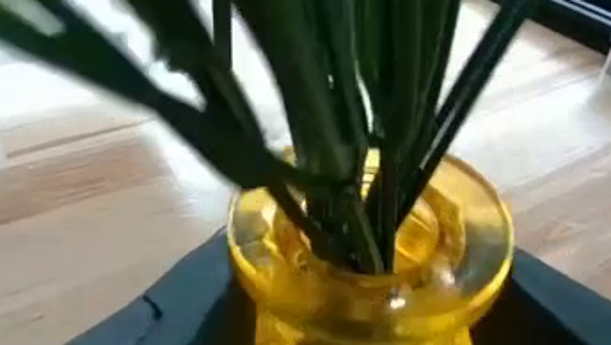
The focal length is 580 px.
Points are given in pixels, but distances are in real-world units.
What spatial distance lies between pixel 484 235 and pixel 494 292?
0.012 meters

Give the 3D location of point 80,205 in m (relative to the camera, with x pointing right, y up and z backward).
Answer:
(-0.091, -0.013, -0.236)

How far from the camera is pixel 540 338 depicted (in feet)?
0.245

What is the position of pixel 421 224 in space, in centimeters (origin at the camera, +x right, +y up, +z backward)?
(1.9, -0.9, -9.6)

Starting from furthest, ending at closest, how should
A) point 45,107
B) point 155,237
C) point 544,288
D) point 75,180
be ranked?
point 45,107 → point 75,180 → point 155,237 → point 544,288

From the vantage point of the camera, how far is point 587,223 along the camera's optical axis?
9.51 inches

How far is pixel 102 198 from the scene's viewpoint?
240 millimetres

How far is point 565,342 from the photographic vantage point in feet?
0.226

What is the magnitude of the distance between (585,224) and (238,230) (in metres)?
0.199

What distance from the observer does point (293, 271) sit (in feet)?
0.290

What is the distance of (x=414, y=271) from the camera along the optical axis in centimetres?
8.9

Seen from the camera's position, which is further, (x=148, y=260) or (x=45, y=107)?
(x=45, y=107)

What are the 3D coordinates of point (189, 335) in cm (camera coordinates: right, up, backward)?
(-1.3, -1.8, -6.6)

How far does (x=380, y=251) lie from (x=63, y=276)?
156 millimetres

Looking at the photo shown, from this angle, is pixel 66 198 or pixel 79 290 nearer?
pixel 79 290

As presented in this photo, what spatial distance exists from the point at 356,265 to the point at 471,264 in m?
0.018

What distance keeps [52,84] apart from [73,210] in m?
0.106

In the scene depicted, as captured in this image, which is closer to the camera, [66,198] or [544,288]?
[544,288]

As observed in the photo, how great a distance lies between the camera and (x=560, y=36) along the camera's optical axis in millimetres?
391

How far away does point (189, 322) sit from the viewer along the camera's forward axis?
0.069 meters

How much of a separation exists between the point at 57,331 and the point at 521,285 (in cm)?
15.9

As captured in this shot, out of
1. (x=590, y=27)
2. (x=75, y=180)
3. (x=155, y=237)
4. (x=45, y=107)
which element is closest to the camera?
(x=155, y=237)

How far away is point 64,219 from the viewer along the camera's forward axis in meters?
0.229
